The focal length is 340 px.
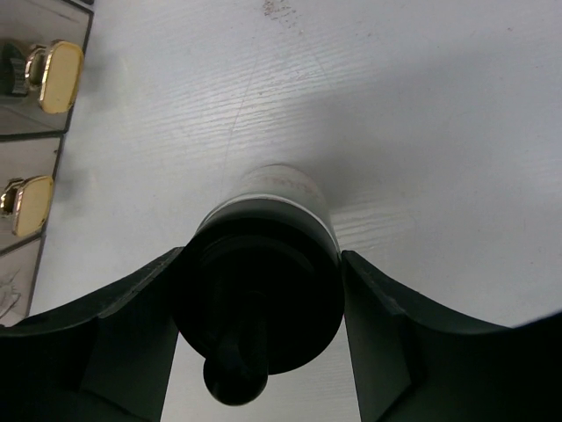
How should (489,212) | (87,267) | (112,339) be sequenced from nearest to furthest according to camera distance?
(112,339), (489,212), (87,267)

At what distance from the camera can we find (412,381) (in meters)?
0.068

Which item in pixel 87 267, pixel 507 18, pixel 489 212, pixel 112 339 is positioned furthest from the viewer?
pixel 87 267

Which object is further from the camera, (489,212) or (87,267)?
(87,267)

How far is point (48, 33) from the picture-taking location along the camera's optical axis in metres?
0.178

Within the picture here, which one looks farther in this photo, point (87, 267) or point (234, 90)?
point (87, 267)

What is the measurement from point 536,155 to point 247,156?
6.90 inches

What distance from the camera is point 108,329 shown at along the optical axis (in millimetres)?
79

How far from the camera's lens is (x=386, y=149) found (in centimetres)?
21.0

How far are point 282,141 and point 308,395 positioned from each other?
0.641 ft

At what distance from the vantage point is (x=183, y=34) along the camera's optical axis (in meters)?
0.202

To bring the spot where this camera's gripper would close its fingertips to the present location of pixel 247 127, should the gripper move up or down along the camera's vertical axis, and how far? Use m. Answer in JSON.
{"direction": "up", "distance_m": 0.072}

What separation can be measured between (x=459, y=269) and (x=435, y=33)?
146mm

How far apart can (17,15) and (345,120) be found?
6.82 inches

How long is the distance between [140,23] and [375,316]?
210mm

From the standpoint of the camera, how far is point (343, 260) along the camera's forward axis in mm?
137

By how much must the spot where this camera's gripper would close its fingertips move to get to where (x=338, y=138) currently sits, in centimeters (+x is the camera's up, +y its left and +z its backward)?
(6.5, -4.3, -6.2)

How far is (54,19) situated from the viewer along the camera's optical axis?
0.179m

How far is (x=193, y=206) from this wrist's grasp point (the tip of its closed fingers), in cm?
10.0

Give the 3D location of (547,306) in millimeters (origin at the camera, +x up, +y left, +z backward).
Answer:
(-61, -183, -229)

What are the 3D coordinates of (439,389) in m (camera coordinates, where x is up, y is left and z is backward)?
(-0.031, -0.029, -0.060)

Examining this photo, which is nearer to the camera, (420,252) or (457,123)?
(457,123)

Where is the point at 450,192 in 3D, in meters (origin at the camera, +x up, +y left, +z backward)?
(0.015, -0.109, -0.214)

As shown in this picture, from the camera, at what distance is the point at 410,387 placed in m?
0.069

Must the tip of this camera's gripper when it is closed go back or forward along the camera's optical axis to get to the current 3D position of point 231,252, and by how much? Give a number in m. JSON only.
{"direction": "back", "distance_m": 0.037}

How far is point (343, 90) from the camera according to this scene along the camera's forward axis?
0.667 feet

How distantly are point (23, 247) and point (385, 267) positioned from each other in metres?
0.246
